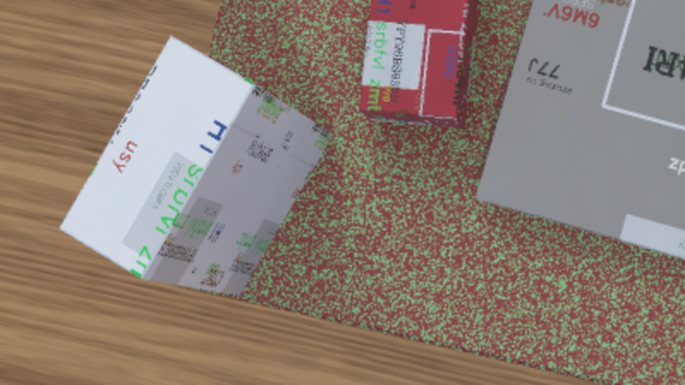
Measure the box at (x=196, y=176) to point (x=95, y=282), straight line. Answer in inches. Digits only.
45.9
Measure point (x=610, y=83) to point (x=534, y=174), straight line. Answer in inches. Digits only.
2.1
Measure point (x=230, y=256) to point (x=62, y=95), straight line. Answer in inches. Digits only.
43.0
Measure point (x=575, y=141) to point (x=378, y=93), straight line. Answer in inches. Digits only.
3.7
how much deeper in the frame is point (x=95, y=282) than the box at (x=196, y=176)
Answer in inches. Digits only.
45.2
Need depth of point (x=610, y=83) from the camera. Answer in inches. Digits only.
35.7
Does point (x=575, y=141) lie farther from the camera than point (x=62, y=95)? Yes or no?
No
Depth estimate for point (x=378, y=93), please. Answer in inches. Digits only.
35.6
